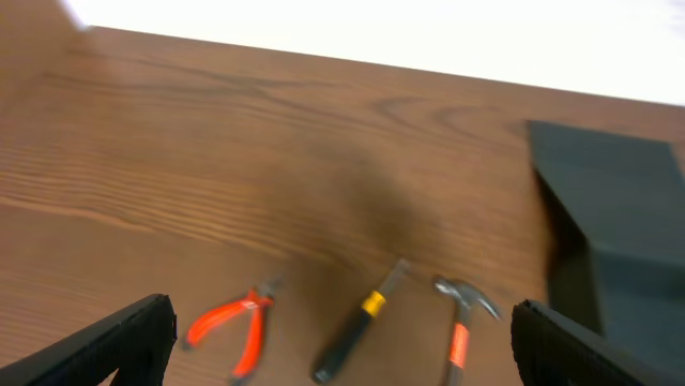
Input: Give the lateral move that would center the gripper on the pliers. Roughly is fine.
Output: 3 inches to the left.
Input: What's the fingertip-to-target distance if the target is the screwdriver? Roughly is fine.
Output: Approx. 10 inches.
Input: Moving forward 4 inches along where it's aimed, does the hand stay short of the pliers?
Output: Yes.
